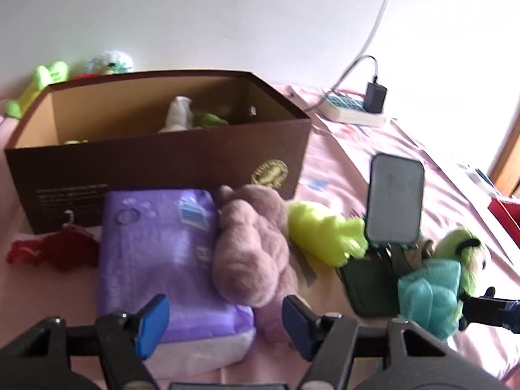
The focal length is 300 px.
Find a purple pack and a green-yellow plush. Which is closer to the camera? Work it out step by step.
Purple pack: at (159, 236), depth ≈ 21.9 cm
Green-yellow plush: at (332, 238), depth ≈ 26.5 cm
Compare the depths: 21.9 < 26.5
Closer to the camera: purple pack
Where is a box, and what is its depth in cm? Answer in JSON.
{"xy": [119, 113], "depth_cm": 42.0}
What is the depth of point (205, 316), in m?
0.180
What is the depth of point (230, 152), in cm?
28.7
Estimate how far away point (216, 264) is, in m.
0.197
